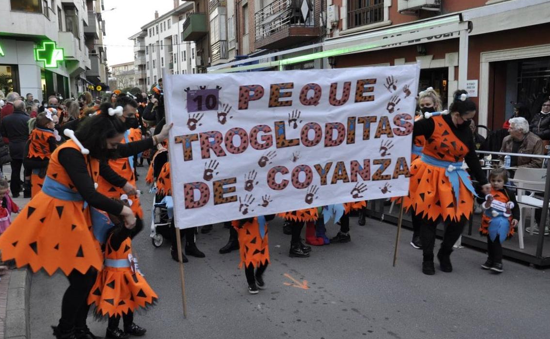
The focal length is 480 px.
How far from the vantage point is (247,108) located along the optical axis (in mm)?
4305

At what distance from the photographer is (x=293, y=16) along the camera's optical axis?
56.8 ft

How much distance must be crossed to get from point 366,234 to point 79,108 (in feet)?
17.4

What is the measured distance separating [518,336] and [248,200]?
2.49 m

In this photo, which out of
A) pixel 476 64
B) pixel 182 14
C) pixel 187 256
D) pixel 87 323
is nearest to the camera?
pixel 87 323

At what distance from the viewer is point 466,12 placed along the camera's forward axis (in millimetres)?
8786

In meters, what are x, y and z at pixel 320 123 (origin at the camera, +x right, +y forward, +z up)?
(0.45, 4.66, 0.45)

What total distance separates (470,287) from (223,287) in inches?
99.4

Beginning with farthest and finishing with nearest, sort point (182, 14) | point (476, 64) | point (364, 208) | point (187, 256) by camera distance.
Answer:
1. point (182, 14)
2. point (476, 64)
3. point (364, 208)
4. point (187, 256)

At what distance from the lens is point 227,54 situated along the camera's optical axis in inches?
1166

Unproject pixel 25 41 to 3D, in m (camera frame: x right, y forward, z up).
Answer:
(-9.86, 18.65, 5.07)

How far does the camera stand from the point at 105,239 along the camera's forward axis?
366 cm

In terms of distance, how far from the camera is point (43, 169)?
7.15 metres

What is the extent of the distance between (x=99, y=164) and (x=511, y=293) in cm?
402

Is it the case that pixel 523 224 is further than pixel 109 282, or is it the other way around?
pixel 523 224

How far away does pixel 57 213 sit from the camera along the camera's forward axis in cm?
329

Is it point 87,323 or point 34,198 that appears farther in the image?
point 87,323

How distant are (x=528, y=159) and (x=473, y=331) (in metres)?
3.84

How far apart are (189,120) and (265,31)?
17619 millimetres

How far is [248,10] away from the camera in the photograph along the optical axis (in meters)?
25.2

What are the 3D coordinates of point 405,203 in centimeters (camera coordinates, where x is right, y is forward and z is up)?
(157, 574, -41)

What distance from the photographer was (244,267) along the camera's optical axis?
555 centimetres

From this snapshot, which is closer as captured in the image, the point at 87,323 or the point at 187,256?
the point at 87,323
